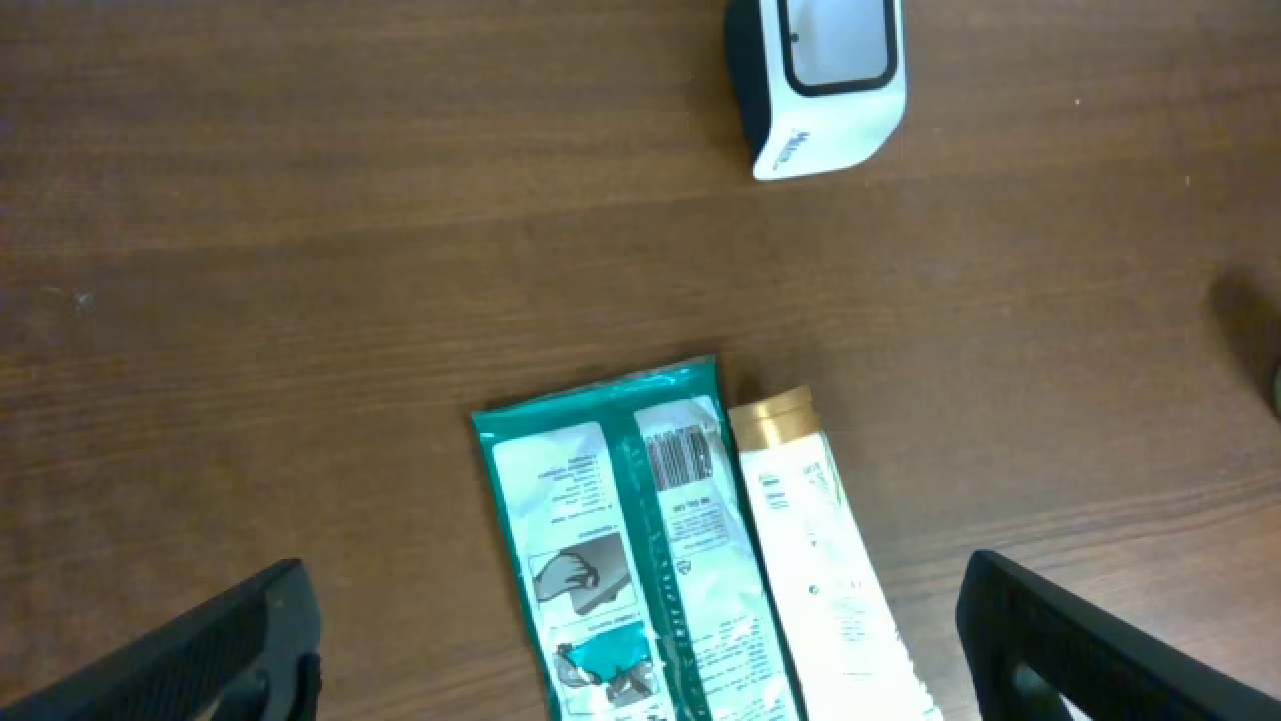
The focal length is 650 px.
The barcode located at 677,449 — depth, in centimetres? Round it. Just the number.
37

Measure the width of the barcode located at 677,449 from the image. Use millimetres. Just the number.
34

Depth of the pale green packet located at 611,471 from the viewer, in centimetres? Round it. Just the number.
36

